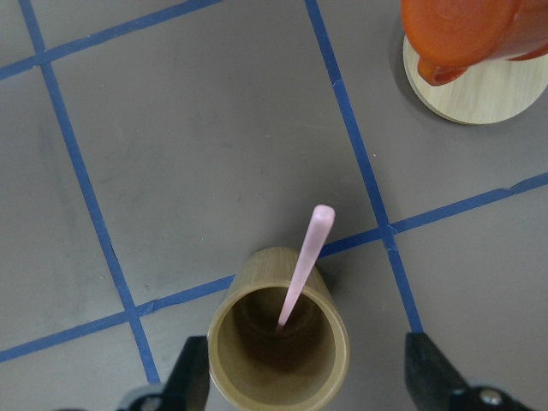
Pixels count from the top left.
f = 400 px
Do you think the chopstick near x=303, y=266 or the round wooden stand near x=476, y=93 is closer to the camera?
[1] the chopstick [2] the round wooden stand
[1]
